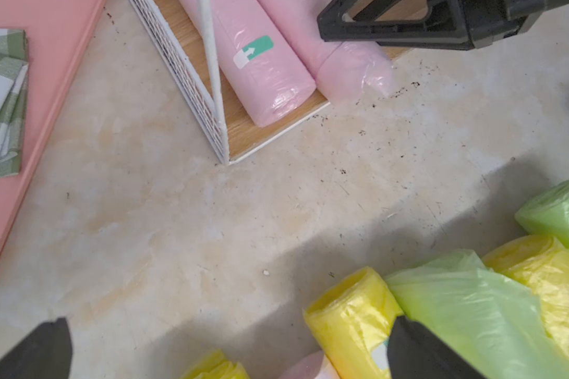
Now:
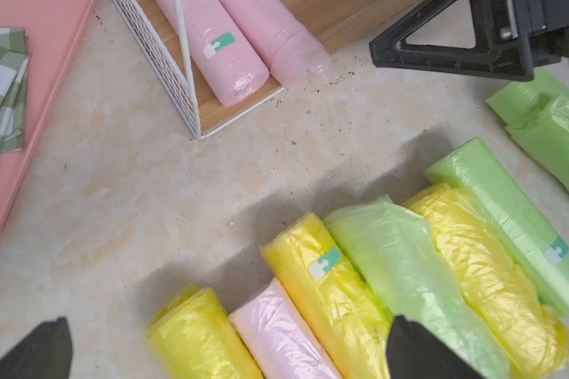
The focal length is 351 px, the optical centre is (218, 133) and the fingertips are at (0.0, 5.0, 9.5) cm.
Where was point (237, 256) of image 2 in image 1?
[272, 316]
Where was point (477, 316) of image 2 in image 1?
out of view
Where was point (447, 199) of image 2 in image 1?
[562, 263]
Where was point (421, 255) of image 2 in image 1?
[530, 345]
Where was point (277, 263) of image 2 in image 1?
[327, 337]
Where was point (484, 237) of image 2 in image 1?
out of view
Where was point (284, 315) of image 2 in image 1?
out of view
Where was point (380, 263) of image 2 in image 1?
[475, 356]
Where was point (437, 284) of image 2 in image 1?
out of view
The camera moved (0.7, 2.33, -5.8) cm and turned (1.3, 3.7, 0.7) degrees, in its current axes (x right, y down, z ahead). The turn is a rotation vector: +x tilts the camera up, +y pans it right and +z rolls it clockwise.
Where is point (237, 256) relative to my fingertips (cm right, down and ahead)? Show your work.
In image 1: (272, 316)
Lens distortion: small
Corrected for the turn = (272, 316) rotated by (-1.3, -3.7, -0.7) degrees = (252, 324)
Parallax in y = 324 - 256 = 68 px
Pixels from centre = 324 - 133 = 191 px
Depth = (focal length * move down - pixels from centre * move ahead) / parallax = (351 * 2.33 - 191 * (-5.8)) / 68 = (817.83 - (-1107.8)) / 68 = 1925.63 / 68 = 28.3 cm
Right of the camera ~ 1.5 cm
Down from the camera ~ 9.3 cm
From the fingertips = (right, down, depth) - fingertips = (1.5, 9.3, 28.3) - (0.0, 5.0, 9.5) = (1.5, 4.3, 18.8) cm
Would closing now pinch that exact spot? no
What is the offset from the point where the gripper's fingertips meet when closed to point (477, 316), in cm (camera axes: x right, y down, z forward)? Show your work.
In image 1: out of view, so can't triangulate
Depth ~ 23.3 cm
Right of the camera ~ 17.2 cm
Down from the camera ~ 11.3 cm
From the fingertips = (right, down, depth) - fingertips = (17.2, 11.3, 23.3) - (0.0, 5.0, 9.5) = (17.2, 6.3, 13.8) cm
Would closing now pinch that exact spot? no
